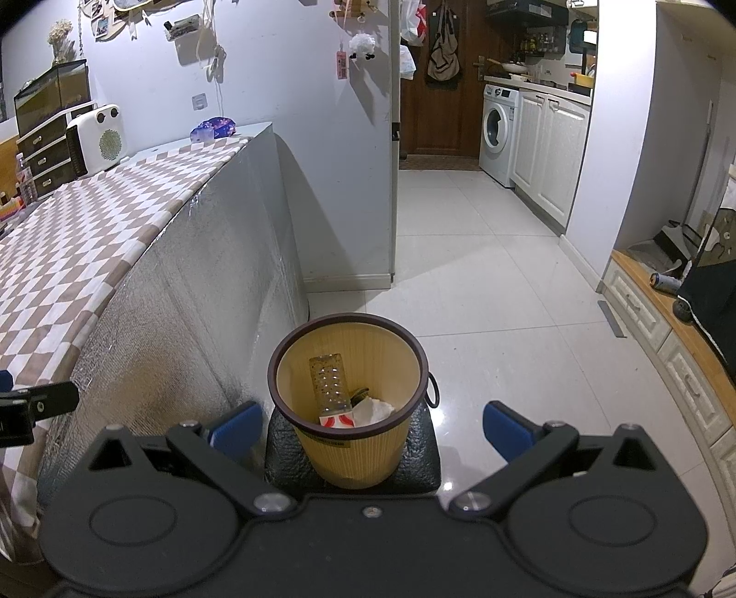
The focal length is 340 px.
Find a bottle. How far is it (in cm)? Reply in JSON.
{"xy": [325, 368], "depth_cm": 60.2}
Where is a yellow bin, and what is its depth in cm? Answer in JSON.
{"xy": [384, 360], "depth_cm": 63.2}
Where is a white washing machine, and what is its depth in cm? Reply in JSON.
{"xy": [499, 100], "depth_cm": 220.1}
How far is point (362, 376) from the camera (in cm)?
68.1
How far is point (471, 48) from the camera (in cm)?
230.8
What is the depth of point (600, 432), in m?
0.925
